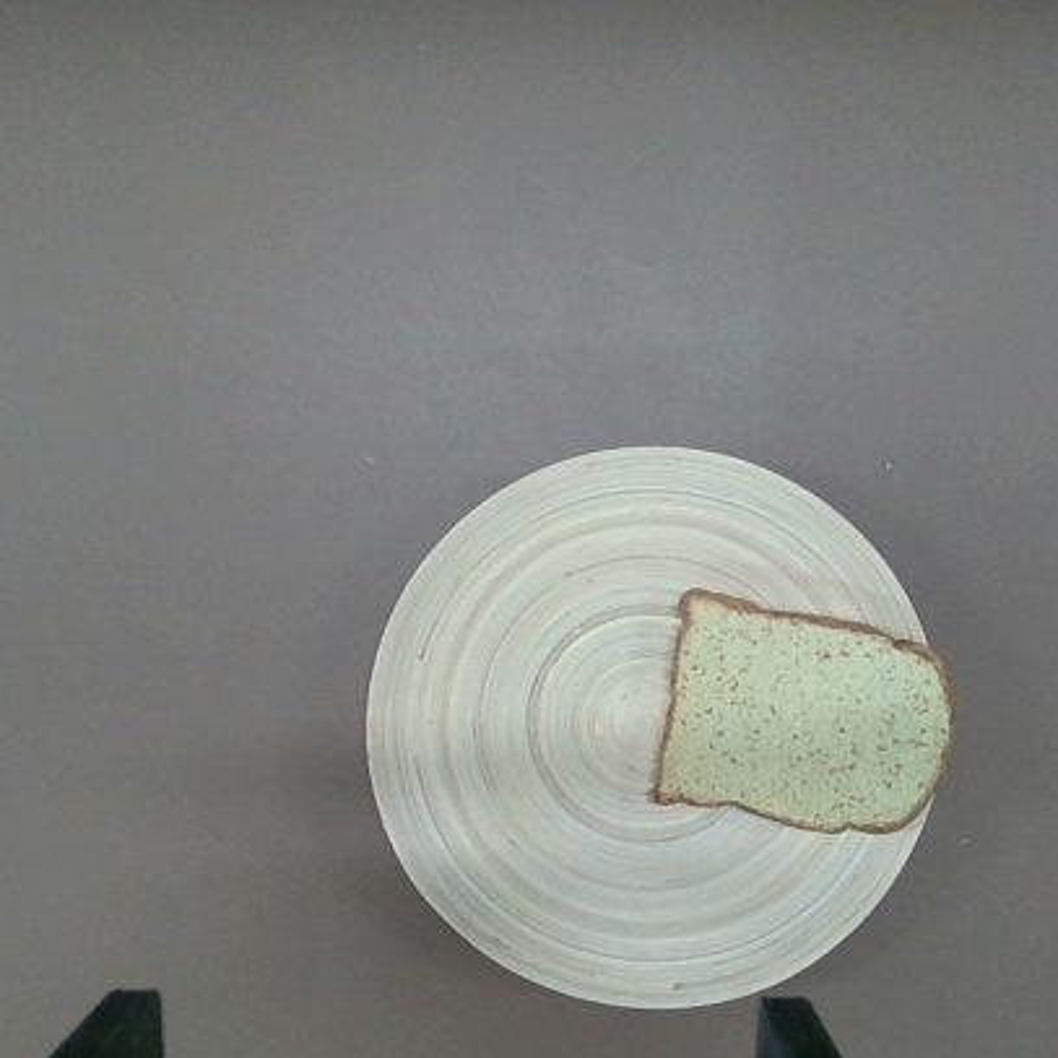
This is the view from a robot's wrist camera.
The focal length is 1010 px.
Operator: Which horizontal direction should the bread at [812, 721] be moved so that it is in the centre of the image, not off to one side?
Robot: left
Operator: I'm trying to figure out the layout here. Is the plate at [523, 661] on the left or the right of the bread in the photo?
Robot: left
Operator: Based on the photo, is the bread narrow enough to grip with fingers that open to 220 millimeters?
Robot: yes
